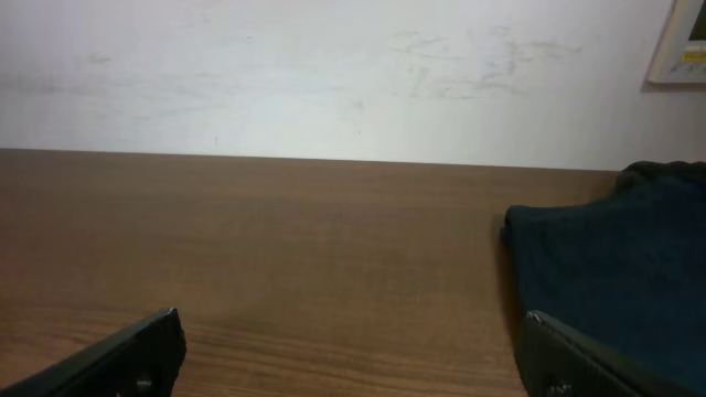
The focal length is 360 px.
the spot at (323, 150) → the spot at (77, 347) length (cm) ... 44.2
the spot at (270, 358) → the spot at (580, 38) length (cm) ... 57.9
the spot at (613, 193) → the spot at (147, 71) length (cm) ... 76.2
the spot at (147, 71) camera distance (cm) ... 61.9
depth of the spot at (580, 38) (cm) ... 51.0
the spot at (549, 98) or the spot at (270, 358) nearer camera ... spot at (270, 358)
